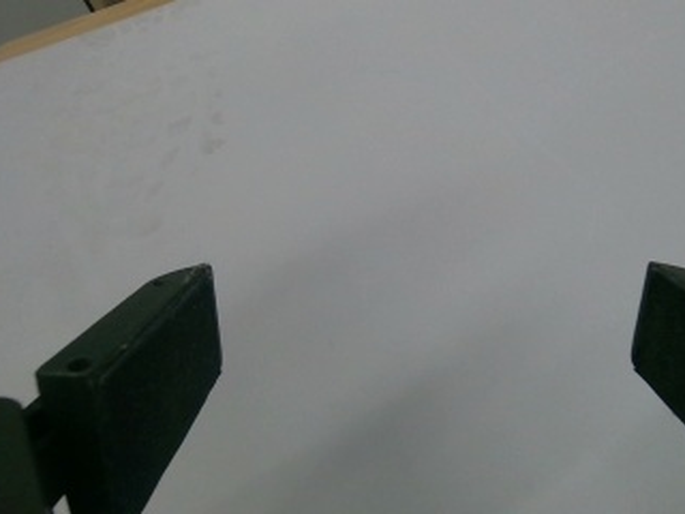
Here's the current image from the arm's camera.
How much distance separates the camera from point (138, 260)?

roughly 20.2 centimetres

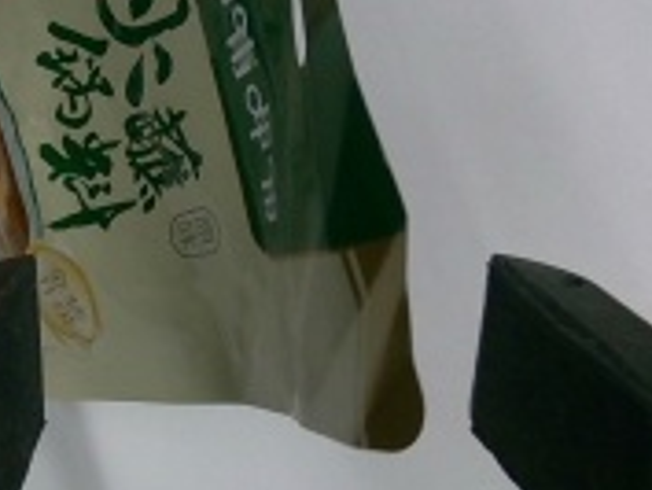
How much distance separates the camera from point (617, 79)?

roughly 35.2 centimetres

